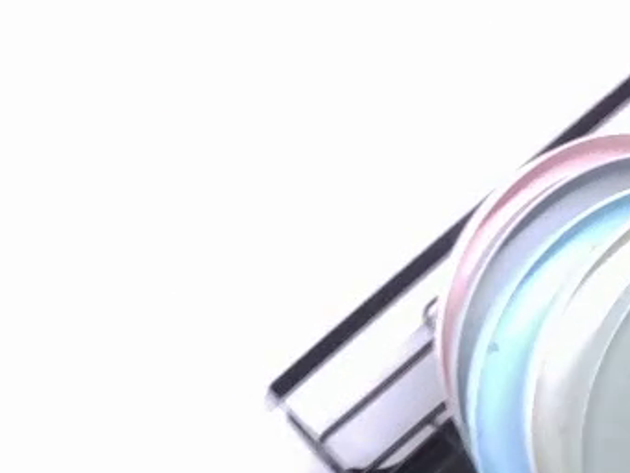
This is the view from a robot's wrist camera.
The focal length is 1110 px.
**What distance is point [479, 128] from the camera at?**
25.4 inches

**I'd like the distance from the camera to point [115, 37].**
20.9 inches

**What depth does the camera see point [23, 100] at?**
20.5 inches

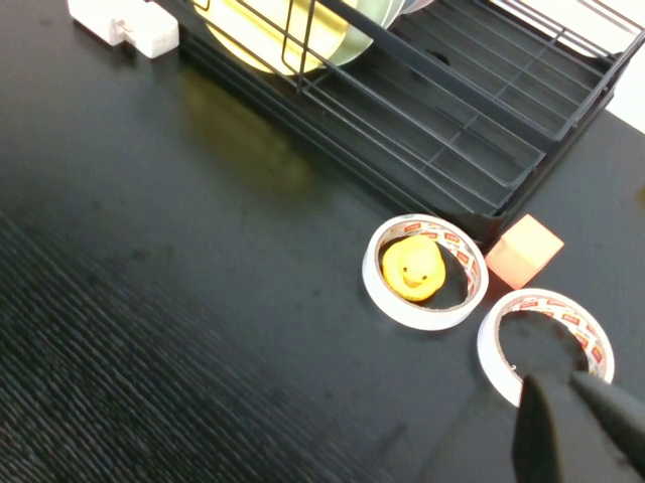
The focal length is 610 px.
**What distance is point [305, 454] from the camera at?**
15.0 inches

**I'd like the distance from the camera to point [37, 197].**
17.4 inches

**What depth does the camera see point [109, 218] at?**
17.5 inches

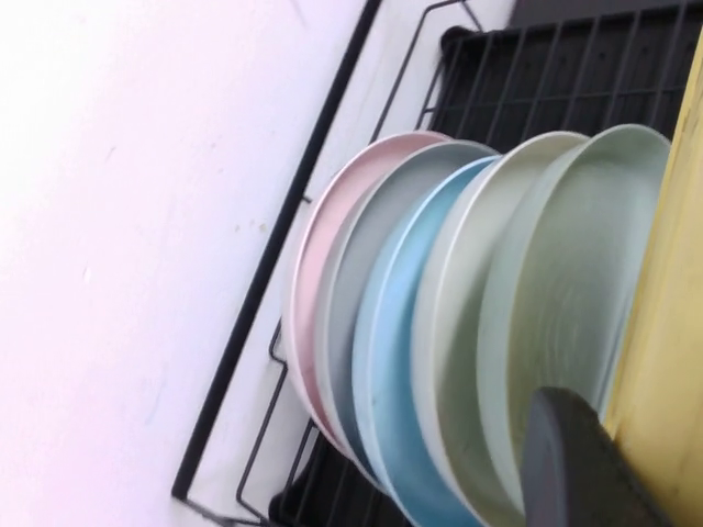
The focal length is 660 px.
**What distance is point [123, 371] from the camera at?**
14.8 inches

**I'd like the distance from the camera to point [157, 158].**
14.8 inches

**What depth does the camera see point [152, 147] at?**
14.7 inches

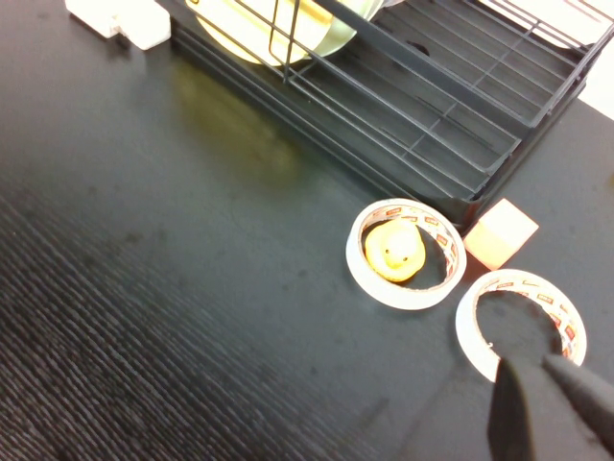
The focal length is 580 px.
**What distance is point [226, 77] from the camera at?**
21.2 inches

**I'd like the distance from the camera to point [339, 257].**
18.0 inches

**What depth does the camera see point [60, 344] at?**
15.0 inches

